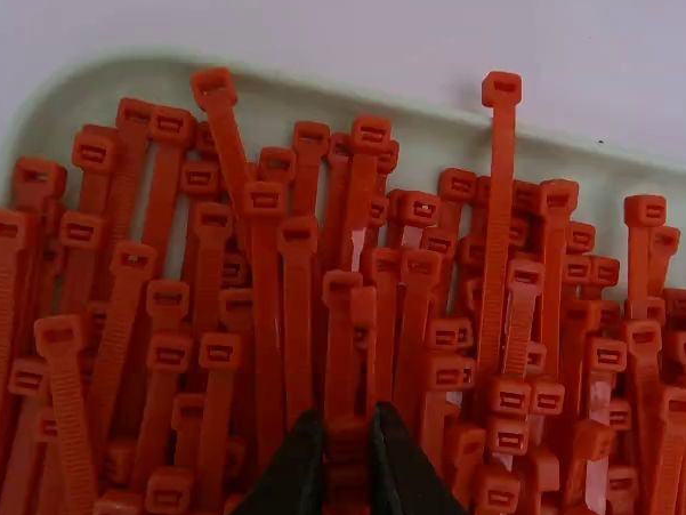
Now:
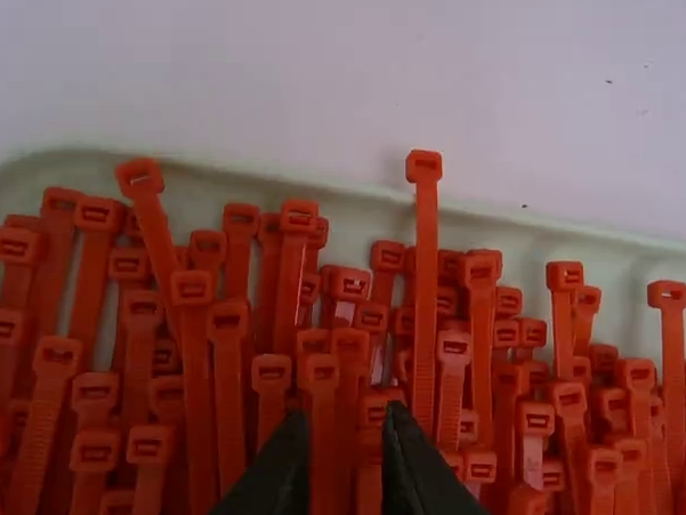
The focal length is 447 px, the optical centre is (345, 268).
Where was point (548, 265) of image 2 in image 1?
[627, 200]
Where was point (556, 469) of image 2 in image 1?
[623, 409]
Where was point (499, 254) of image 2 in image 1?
[576, 185]
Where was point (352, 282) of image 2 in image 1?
[421, 206]
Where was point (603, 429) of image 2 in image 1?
[675, 371]
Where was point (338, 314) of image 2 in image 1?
[405, 239]
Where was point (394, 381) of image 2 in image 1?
[459, 309]
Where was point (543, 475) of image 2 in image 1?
[610, 413]
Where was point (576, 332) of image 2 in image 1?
[651, 273]
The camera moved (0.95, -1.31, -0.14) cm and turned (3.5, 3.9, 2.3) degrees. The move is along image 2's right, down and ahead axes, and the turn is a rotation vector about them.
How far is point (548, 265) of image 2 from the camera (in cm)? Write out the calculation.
Match in image 1: (627, 200)
Lens distortion: small
With the camera's turn undone = (627, 200) rotated by (-3.5, -3.9, -2.3) degrees = (582, 220)
Disparity in y = 220 - 265 = -45 px
Pixels from centre = 220 - 268 = -48 px
Depth = (focal length * move down - pixels from centre * move ahead) / disparity = (447 * (-1.31) - (-48) * (-0.14)) / (-45) = (-585.57 - 6.72) / (-45) = -592.29 / (-45) = 13.2 cm
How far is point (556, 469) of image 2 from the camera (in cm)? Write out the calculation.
Match in image 1: (623, 409)
Lens distortion: small
With the camera's turn undone = (623, 409) rotated by (-3.5, -3.9, -2.3) degrees = (593, 423)
Disparity in y = 423 - 469 = -46 px
Pixels from centre = 423 - 268 = 155 px
Depth = (focal length * move down - pixels from centre * move ahead) / disparity = (447 * (-1.31) - 155 * (-0.14)) / (-46) = (-585.57 - (-21.7)) / (-46) = -563.87 / (-46) = 12.3 cm
